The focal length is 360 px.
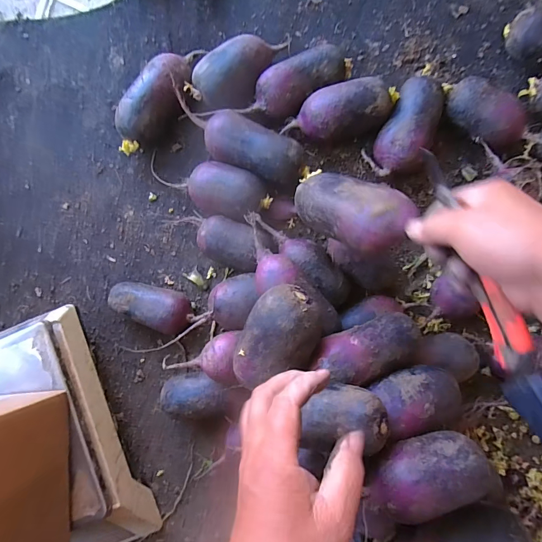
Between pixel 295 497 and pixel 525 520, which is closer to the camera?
pixel 295 497

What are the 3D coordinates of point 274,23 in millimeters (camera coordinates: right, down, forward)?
(6, -375, 550)

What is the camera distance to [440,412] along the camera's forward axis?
14.31 inches

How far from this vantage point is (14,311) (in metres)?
0.54

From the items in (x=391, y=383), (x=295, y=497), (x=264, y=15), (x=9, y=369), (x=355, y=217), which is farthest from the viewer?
(x=264, y=15)

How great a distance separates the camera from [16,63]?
22.39 inches

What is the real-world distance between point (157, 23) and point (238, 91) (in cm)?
18.0

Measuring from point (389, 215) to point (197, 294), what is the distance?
0.31 metres

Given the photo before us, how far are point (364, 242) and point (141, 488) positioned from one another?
0.42 metres

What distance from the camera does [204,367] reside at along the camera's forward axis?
1.391 feet

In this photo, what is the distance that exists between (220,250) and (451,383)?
0.30m

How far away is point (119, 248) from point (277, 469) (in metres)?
0.42

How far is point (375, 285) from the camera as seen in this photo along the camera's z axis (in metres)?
0.46

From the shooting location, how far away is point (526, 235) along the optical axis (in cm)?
22.6

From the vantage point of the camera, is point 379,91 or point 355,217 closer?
point 355,217

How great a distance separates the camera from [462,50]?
52.2cm

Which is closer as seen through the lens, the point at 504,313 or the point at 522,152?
the point at 504,313

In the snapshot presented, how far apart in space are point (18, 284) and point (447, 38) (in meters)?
0.73

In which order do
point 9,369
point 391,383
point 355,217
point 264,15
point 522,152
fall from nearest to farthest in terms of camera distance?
1. point 355,217
2. point 391,383
3. point 9,369
4. point 522,152
5. point 264,15

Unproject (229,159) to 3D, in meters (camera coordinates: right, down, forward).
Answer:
(-0.055, -0.148, 0.482)

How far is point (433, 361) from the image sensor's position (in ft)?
1.41

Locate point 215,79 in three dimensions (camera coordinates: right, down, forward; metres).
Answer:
(-0.074, -0.254, 0.482)

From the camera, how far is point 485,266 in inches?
9.81
